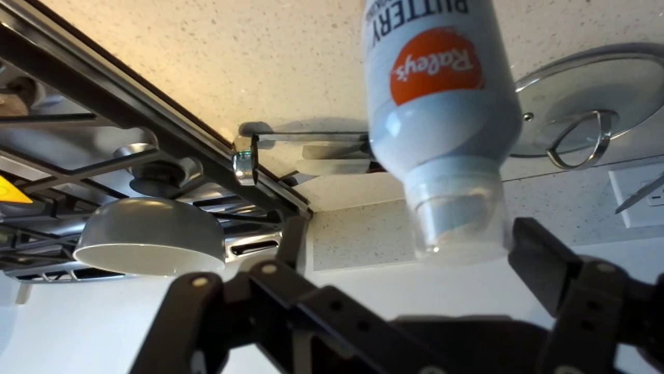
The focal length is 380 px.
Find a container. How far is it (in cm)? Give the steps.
Location: (441, 96)
Endpoints: (369, 135), (521, 124)
Span in the image = sqrt((521 - 369)**2 + (135 - 124)**2) = 152 px
True span ~ 5.1 cm
Distance from the camera = focal length * true span / span in the image = 380 * 5.1 / 152 = 12.7 cm
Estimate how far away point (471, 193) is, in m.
0.12
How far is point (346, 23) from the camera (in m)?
0.28
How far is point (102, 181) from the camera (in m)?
0.44
